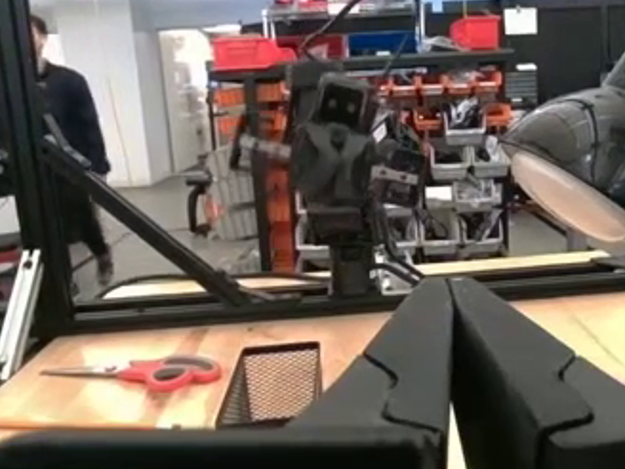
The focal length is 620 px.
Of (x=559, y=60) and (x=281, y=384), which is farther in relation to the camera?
(x=559, y=60)

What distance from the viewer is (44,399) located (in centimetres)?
62.6

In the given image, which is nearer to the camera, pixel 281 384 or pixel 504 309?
pixel 504 309

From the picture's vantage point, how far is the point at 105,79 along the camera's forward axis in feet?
16.043

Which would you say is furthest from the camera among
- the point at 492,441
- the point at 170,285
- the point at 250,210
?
the point at 250,210

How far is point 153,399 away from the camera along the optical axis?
1.972 feet

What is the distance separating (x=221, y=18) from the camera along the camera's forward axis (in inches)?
192.34

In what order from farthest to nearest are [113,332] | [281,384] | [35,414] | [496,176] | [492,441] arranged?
[496,176]
[113,332]
[35,414]
[281,384]
[492,441]

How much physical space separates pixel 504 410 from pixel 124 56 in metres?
5.212

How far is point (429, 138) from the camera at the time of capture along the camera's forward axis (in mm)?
2256

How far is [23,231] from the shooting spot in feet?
2.472

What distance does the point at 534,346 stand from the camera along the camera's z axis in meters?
0.073

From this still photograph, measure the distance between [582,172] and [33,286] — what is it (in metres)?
0.617

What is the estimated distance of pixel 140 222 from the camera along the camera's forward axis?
29.75 inches

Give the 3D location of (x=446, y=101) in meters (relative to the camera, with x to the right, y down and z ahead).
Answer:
(0.500, -0.491, 2.227)

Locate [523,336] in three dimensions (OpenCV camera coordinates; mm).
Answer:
(27, 13, 76)

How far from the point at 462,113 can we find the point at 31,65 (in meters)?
1.724

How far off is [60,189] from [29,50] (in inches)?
6.31

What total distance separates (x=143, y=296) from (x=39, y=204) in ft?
0.556

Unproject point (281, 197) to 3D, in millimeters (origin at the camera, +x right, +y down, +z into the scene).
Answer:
(-122, -156, 2574)

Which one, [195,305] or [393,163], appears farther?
[195,305]

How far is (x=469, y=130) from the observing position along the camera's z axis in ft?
7.168

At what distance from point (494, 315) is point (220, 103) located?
2.646 meters
